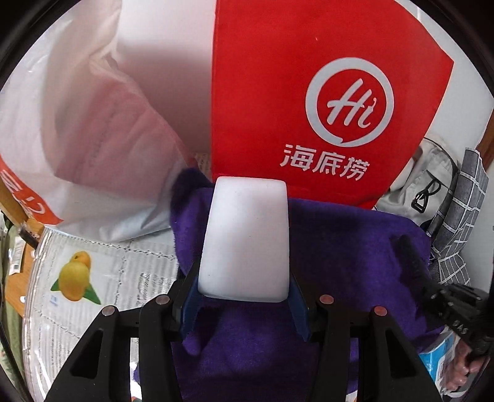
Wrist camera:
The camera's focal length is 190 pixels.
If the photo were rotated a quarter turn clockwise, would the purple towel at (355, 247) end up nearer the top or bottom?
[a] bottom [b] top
a
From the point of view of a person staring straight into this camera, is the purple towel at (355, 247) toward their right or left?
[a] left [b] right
a
